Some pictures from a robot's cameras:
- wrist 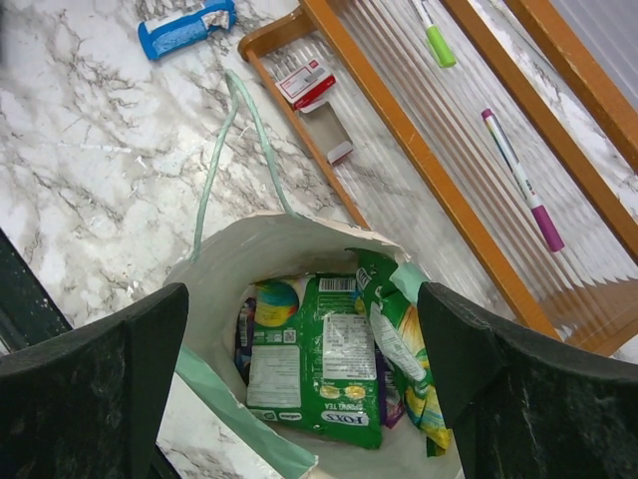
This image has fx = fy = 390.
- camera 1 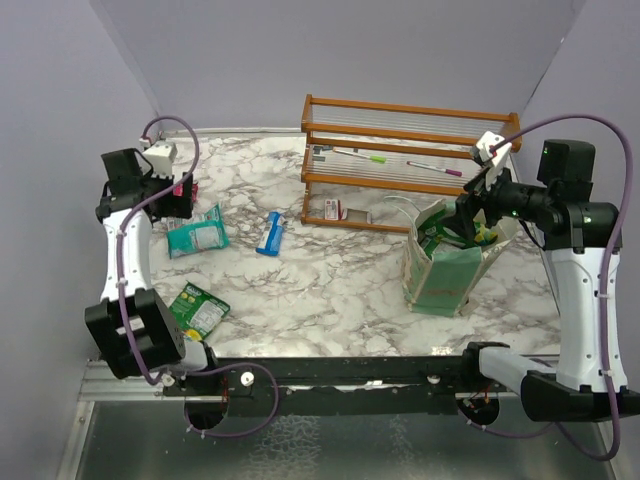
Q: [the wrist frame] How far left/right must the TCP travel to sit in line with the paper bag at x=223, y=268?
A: Left 6.6 cm
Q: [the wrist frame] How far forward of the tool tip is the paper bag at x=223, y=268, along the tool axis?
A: About 9.5 cm
